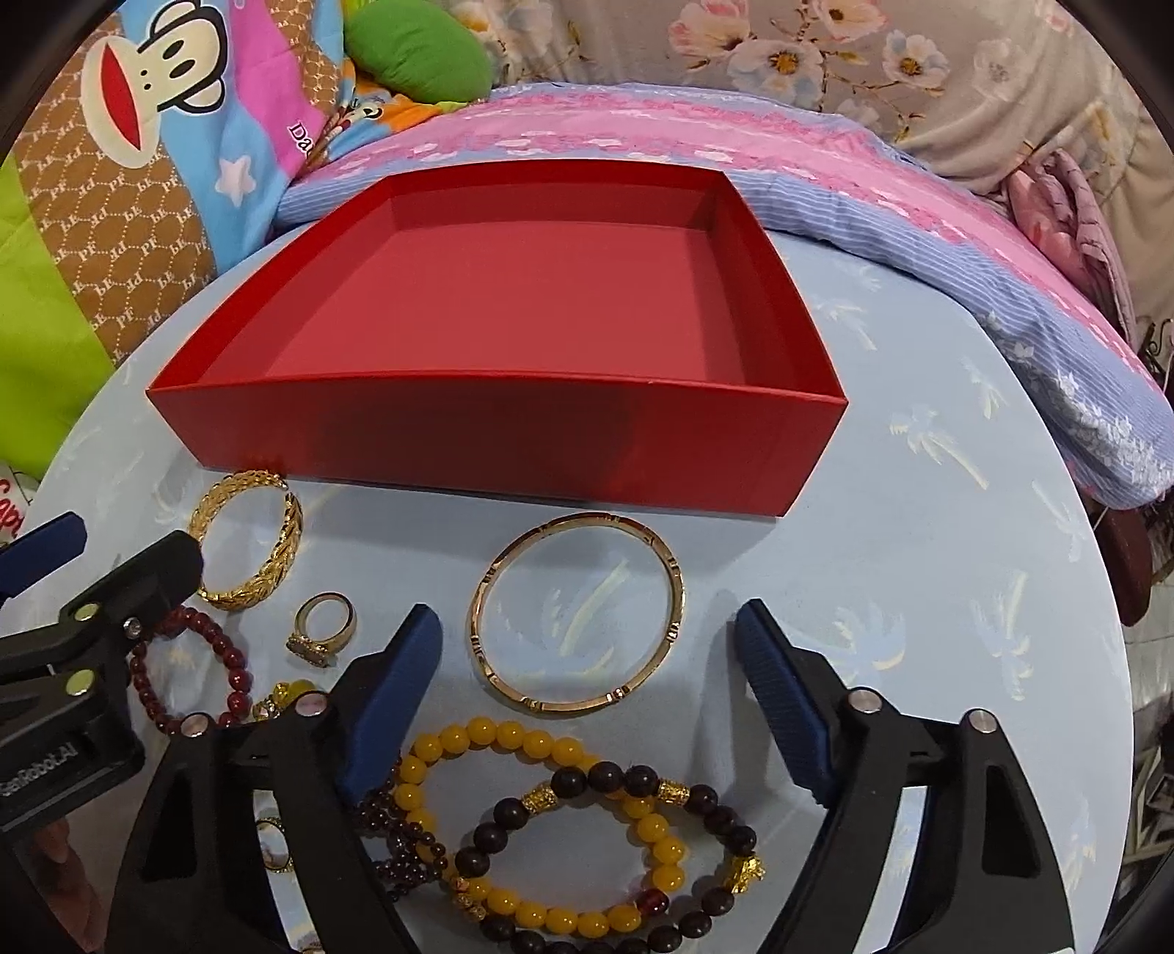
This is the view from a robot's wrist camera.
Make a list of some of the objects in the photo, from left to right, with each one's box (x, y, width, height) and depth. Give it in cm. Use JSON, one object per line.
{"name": "red open box", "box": [147, 160, 700, 354], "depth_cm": 19.2}
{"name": "gold ring", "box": [187, 470, 116, 141], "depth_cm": 12.1}
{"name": "gold ring", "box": [252, 680, 65, 41], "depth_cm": 9.6}
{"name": "gold ring", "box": [286, 592, 71, 77], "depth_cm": 10.6}
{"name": "black bead bracelet", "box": [357, 785, 92, 117], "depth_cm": 7.6}
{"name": "yellow bead bracelet", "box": [390, 716, 298, 221], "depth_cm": 7.9}
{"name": "black bead bracelet", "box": [454, 762, 311, 192], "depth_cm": 8.6}

